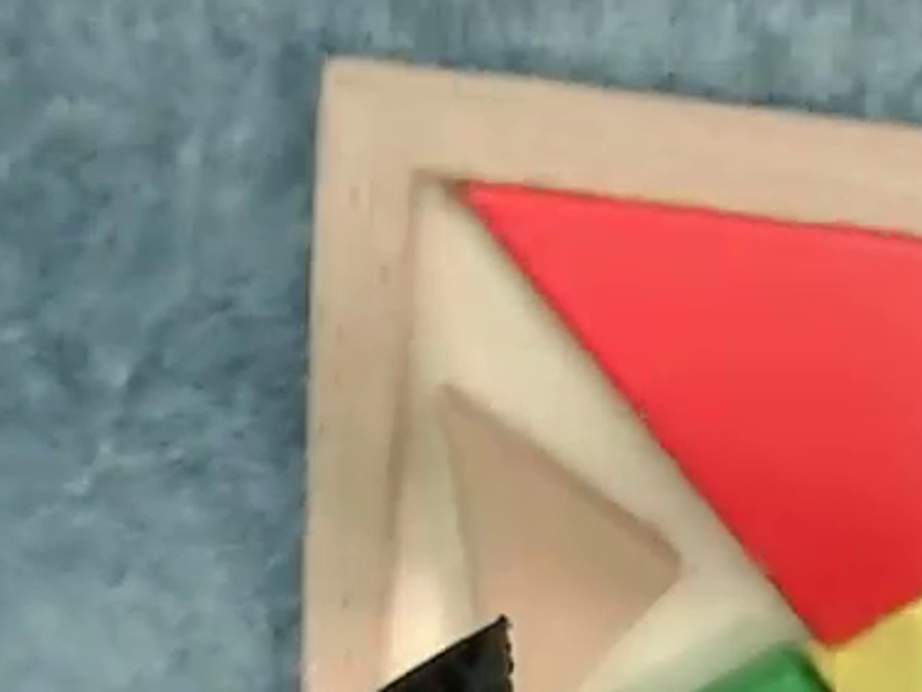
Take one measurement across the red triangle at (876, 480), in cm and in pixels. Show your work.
Actual size ≈ 4.6 cm
Endpoints: (858, 632), (906, 237)
Size in the image = √((906 - 858)² + (632 - 237)²) = 398 px
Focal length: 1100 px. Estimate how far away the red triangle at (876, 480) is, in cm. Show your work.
Distance from the camera = focal length · actual size / size in the image = 1100 · 4.6 / 398 = 12.7 cm
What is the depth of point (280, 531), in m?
0.138
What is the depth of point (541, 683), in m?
0.140
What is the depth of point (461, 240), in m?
0.119
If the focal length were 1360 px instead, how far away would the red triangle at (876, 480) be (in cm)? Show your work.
Distance from the camera = focal length · actual size / size in the image = 1360 · 4.6 / 398 = 15.7 cm
